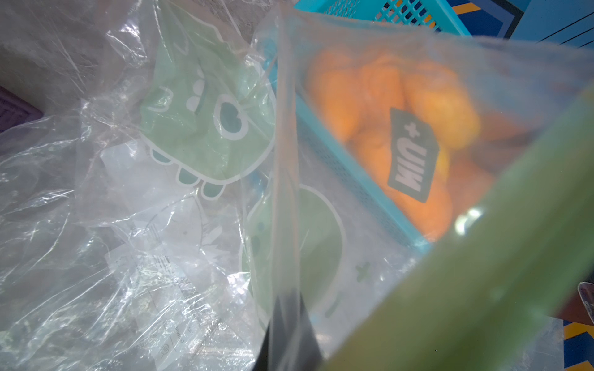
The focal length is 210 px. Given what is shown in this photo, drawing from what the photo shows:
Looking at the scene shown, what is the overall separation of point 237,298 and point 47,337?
0.18 meters

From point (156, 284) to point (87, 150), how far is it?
0.16 m

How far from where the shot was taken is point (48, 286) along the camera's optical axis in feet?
0.68

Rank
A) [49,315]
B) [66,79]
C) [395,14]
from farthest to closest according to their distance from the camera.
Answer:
[395,14] > [66,79] > [49,315]

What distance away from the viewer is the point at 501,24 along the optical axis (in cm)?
40.3

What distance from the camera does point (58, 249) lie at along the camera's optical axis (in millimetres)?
213

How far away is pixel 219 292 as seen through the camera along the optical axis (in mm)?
252

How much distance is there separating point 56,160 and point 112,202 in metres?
0.07

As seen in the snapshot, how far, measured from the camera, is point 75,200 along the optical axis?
0.22 metres

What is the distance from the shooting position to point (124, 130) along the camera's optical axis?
0.778 ft

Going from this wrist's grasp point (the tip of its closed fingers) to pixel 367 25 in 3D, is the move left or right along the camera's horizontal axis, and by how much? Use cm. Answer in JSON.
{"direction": "right", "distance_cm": 12.0}

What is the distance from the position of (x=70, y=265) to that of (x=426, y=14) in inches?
20.38

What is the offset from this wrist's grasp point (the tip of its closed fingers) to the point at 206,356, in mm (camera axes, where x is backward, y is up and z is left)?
(-147, -140, 98)

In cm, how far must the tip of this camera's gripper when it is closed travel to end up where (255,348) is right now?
22.3

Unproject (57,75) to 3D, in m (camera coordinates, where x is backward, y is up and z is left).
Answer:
(-0.229, 0.110, 0.257)

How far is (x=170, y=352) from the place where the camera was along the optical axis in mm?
232

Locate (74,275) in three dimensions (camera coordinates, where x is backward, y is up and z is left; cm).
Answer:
(-21.4, -9.1, 22.3)

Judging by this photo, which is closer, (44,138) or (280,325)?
(280,325)

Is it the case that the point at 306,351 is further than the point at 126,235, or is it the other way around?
the point at 126,235

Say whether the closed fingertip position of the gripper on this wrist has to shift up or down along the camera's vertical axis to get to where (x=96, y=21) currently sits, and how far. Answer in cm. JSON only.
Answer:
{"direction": "up", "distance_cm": 22.9}

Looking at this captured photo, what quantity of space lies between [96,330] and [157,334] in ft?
0.19

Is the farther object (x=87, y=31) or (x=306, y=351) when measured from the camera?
(x=87, y=31)

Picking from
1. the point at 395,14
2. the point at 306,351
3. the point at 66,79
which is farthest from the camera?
the point at 395,14

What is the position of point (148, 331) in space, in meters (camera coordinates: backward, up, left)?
(-0.228, -0.154, 0.155)

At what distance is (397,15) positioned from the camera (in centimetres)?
30.5

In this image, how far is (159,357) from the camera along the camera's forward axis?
0.23 m

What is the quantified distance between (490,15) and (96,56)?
2.102 feet
